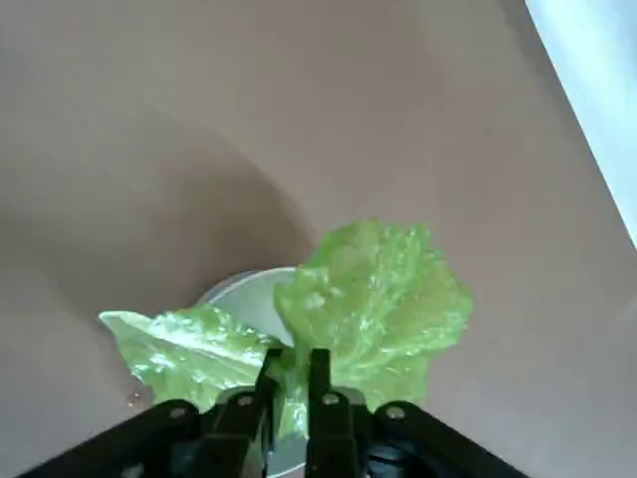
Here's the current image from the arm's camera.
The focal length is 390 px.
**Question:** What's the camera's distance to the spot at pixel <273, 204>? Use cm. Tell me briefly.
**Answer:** Roughly 22.9 centimeters from the viewpoint.

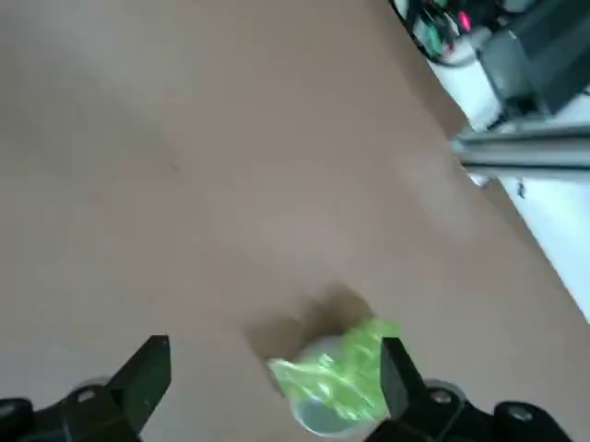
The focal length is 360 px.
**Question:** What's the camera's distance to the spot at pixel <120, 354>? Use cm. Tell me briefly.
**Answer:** Roughly 37.8 centimeters from the viewpoint.

